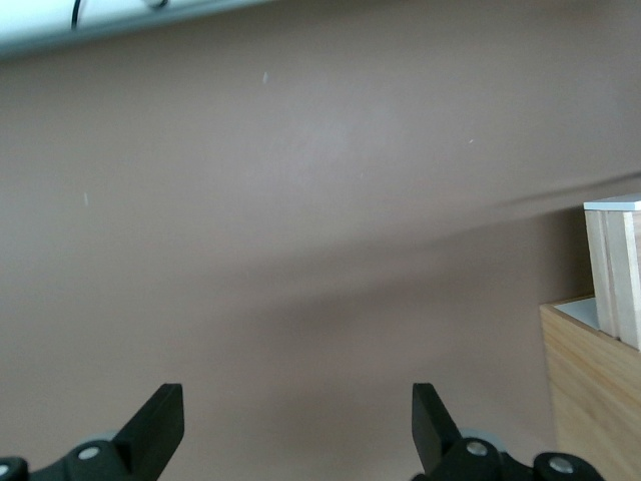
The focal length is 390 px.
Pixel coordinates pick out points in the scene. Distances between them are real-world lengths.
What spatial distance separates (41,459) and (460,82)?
87.4 cm

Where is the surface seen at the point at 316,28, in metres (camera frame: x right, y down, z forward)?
(-0.009, -0.297, 0.529)

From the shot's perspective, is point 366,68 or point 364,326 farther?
point 364,326

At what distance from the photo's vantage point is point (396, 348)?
0.596 m

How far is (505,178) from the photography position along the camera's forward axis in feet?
1.825

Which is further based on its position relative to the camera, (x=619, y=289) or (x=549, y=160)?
(x=549, y=160)

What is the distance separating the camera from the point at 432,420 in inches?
4.75

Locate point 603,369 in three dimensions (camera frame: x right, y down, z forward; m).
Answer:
(0.336, 0.149, 0.461)

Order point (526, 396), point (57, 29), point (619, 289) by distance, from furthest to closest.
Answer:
point (526, 396) → point (57, 29) → point (619, 289)

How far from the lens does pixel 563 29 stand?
1.722 ft

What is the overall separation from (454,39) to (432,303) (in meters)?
0.374

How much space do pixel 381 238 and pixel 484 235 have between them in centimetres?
15.2

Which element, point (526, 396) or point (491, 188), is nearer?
point (491, 188)

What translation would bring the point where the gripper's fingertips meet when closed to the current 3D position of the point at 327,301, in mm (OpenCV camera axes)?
(15, 23, 422)

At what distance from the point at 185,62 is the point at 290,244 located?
29.4 cm

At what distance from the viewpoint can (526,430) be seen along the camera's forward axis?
61.3cm

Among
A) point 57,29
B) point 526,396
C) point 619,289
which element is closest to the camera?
point 619,289

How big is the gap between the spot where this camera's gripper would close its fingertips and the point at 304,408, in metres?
0.489

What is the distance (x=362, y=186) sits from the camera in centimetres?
56.1

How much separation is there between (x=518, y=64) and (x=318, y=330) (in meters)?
0.473

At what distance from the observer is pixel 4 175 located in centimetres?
56.4

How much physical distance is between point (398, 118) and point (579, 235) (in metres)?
0.319

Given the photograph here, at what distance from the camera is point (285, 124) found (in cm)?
54.8

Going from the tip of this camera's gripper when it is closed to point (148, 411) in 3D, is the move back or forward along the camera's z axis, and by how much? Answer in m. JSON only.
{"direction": "back", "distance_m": 0.038}

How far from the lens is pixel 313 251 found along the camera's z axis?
57.5 centimetres

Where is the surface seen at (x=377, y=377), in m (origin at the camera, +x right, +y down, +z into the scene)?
(0.083, 0.206, 0.603)

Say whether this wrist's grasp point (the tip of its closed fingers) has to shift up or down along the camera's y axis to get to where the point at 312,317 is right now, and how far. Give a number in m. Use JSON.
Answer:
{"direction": "down", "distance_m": 0.047}
